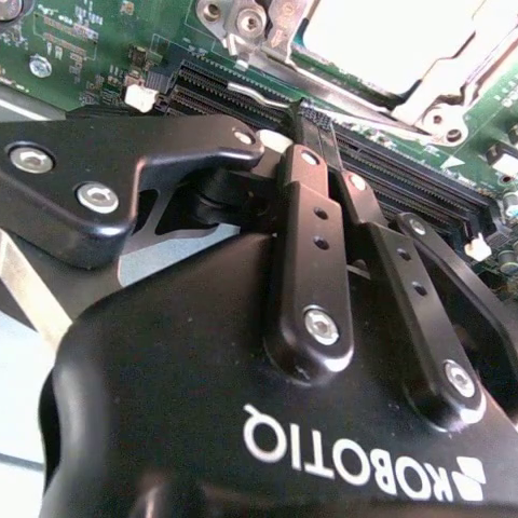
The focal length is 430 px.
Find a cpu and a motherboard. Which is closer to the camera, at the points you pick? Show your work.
Cpu: at (377, 32), depth ≈ 12.4 cm
Motherboard: at (76, 44), depth ≈ 14.9 cm
Depths: 12.4 < 14.9
Closer to the camera: cpu
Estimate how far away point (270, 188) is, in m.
0.103
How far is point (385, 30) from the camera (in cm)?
12.3
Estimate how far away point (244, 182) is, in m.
0.101
